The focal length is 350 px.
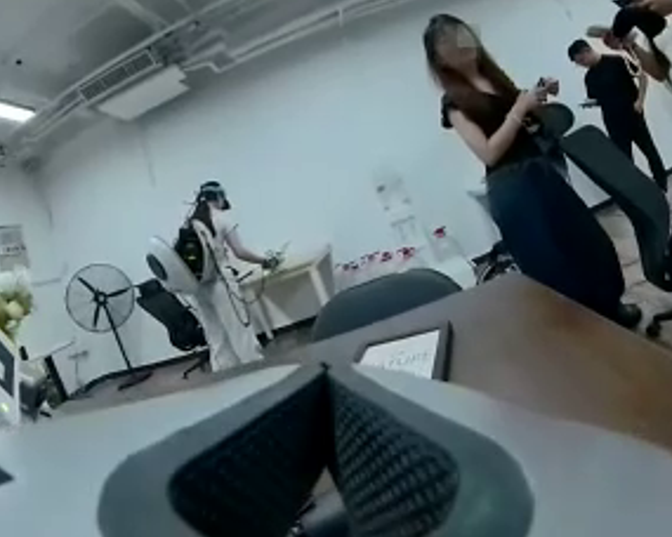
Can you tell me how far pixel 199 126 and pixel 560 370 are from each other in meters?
3.809

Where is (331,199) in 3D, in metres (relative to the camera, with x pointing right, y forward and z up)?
(-0.046, 3.350, 0.655)

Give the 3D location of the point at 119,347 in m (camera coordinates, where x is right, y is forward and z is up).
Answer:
(-2.409, 3.732, -0.972)

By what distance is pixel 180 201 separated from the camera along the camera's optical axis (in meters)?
3.568

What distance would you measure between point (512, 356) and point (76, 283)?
4.349 metres

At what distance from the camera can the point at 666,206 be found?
1044mm

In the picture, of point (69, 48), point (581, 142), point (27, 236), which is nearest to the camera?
point (581, 142)

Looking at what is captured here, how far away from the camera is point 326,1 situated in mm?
2869

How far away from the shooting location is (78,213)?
3762 millimetres

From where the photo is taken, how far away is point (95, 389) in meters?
3.716

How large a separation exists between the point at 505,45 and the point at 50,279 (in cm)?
573.1

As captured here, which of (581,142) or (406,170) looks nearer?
(581,142)

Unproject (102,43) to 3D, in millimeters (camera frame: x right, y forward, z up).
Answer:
(-2266, 2570, 2028)

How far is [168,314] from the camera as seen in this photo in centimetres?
327.8

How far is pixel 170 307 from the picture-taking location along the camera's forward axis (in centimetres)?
337.6

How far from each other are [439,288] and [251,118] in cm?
307.3

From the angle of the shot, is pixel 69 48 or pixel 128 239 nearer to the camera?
pixel 69 48

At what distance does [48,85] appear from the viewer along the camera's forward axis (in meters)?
2.754

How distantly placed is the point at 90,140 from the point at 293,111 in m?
2.569

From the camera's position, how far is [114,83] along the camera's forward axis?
2624mm

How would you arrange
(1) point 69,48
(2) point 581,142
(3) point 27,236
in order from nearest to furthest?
(2) point 581,142 → (1) point 69,48 → (3) point 27,236

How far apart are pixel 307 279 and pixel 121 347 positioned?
7.362ft

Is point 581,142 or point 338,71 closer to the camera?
point 581,142
